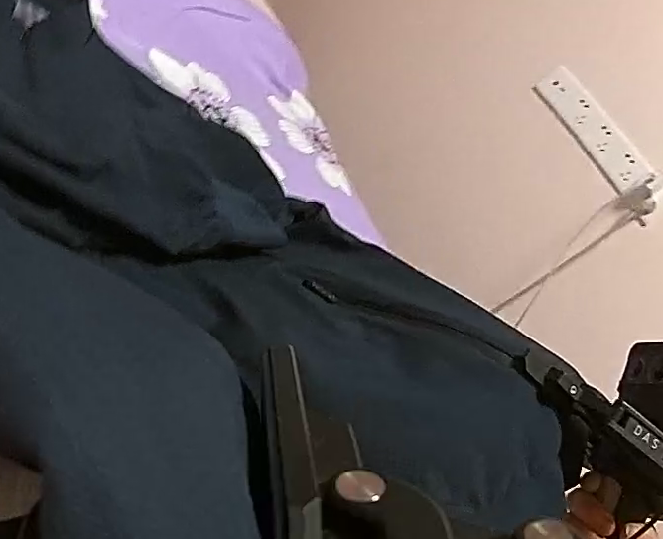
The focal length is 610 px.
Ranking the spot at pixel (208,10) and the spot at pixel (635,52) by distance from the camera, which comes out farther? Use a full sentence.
For the spot at pixel (208,10) versus the spot at pixel (635,52), the deeper object is the spot at pixel (635,52).
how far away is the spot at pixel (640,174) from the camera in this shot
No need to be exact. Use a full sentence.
From the lens, the spot at pixel (640,174) is about 1.14 metres away.
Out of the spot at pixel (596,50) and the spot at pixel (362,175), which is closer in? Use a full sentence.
Of the spot at pixel (596,50) and the spot at pixel (362,175), the lower depth value goes to the spot at pixel (596,50).
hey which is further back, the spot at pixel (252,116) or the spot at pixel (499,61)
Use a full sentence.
Between the spot at pixel (252,116) and the spot at pixel (499,61), the object deeper in the scene is the spot at pixel (499,61).
